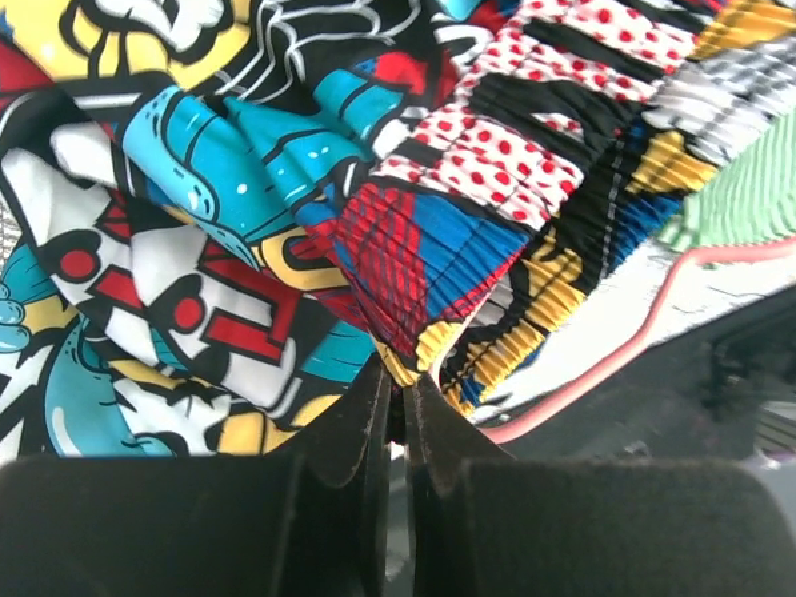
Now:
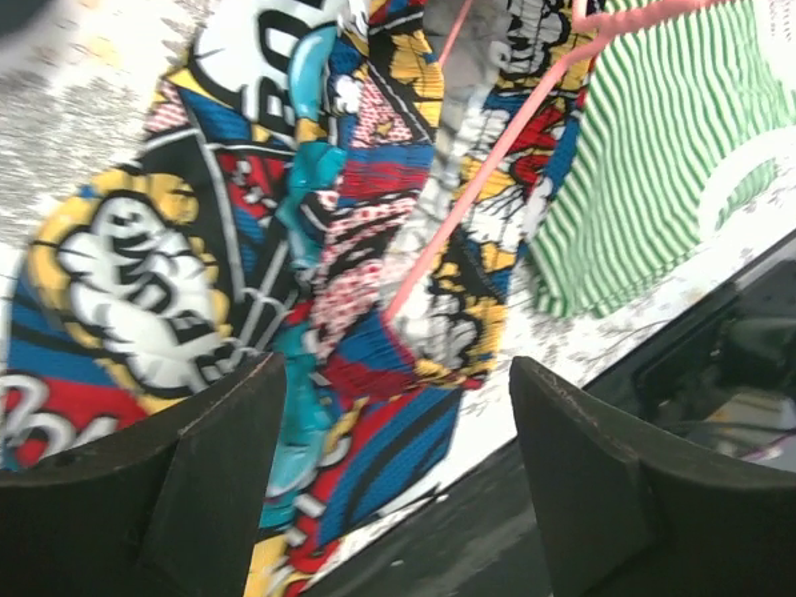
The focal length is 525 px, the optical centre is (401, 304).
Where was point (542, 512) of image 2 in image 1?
on the gripper
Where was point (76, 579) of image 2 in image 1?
on the gripper
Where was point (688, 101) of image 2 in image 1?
out of view
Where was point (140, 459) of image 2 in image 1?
on the gripper
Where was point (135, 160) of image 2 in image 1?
out of view
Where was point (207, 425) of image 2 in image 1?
on the gripper
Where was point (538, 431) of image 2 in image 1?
on the gripper
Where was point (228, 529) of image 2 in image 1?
on the gripper
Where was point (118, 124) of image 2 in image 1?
out of view
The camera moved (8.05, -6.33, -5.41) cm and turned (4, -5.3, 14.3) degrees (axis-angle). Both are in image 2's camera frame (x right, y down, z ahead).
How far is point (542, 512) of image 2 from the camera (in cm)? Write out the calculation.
Match in image 1: it moves with the camera, so can't triangulate
Depth by eye ~ 11.5 cm
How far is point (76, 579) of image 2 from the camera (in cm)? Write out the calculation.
Match in image 1: it moves with the camera, so can't triangulate
Depth by eye ~ 6.0 cm
